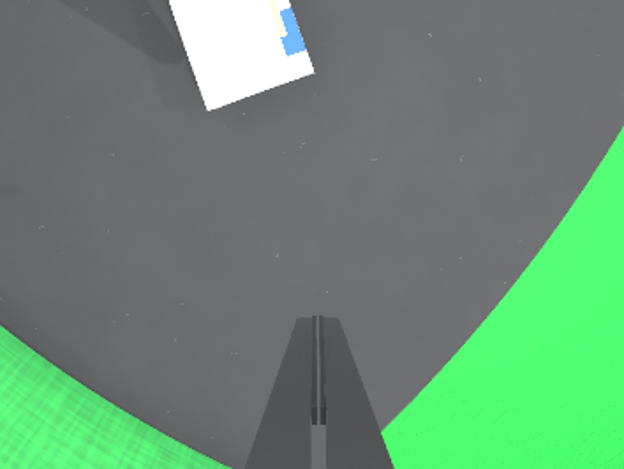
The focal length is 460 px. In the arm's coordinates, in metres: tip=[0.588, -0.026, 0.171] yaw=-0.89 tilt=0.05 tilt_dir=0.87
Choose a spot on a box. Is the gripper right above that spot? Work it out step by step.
Box: pixel (228, 0)
Going straight down, the gripper lands at: (318, 201)
Error right in the picture: about -0.048 m
Error up in the picture: about 0.117 m
Picture right, in the arm's axes = (cos(yaw), sin(yaw)) = (cos(-0.89), sin(-0.89)) = (0.629, -0.777)
Picture up, in the arm's axes = (-sin(yaw), cos(yaw)) = (0.777, 0.629)
Move = error right * picture right + error up * picture up = -0.048 * (0.629, -0.777) + 0.117 * (0.777, 0.629) = (0.061, 0.111) m
New position = tip + move = (0.588, -0.026) + (0.061, 0.111) = (0.649, 0.085) m
Distance to move = sqrt(0.061^2 + 0.111^2) = 0.127 m
Lined up (within 0.02 m)? 0.127 >= 0.02, so no
